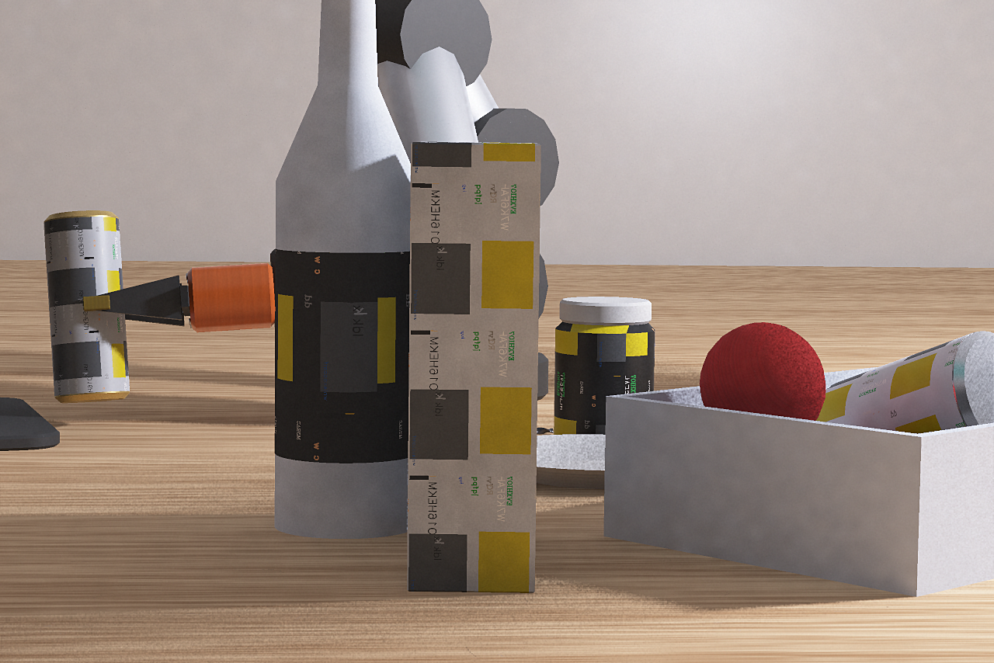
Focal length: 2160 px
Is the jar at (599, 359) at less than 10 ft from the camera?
Yes.
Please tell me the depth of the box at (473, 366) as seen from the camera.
About 3.2 ft.
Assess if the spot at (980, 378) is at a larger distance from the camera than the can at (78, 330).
No.
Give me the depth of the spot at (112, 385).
About 5.0 ft.
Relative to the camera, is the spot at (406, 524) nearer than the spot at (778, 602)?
No.
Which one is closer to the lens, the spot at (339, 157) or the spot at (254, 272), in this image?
The spot at (339, 157).
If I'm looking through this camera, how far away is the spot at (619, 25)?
About 11.8 ft.
